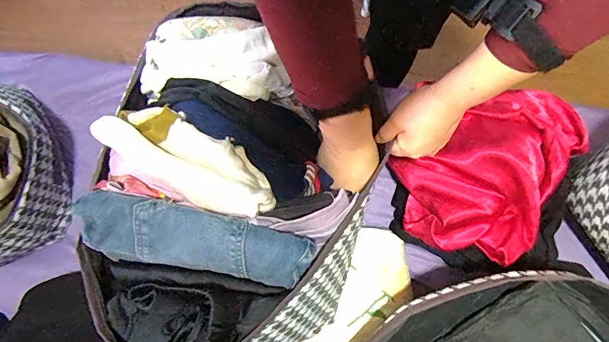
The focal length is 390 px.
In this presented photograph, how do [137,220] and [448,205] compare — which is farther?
[448,205]

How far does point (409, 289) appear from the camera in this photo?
1.890ft

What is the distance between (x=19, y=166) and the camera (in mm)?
513

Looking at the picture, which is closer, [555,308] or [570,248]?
[555,308]

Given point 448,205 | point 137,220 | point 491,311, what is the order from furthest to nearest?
point 491,311
point 448,205
point 137,220

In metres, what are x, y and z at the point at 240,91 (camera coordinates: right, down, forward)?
(-0.086, -0.107, 0.523)

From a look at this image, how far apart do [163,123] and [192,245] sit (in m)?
0.139

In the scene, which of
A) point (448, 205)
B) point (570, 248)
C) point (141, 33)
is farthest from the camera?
point (141, 33)

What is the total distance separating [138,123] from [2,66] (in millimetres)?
459

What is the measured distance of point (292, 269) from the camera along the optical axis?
41.2cm

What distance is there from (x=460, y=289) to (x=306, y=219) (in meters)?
0.212

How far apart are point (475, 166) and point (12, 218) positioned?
0.630m

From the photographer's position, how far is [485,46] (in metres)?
0.374

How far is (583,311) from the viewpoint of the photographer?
0.550 meters

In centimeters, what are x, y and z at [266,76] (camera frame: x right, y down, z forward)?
(-5.0, -12.5, 51.6)

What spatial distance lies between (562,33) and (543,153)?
0.254m

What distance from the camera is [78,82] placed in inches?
27.86

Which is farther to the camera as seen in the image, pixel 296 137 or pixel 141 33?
pixel 141 33

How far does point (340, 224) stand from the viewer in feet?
1.483

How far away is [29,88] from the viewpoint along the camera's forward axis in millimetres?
686

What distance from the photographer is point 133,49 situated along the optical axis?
1.326 meters

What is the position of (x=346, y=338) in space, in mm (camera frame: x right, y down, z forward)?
(60, 237, 552)

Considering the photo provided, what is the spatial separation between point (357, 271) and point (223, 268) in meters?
0.236
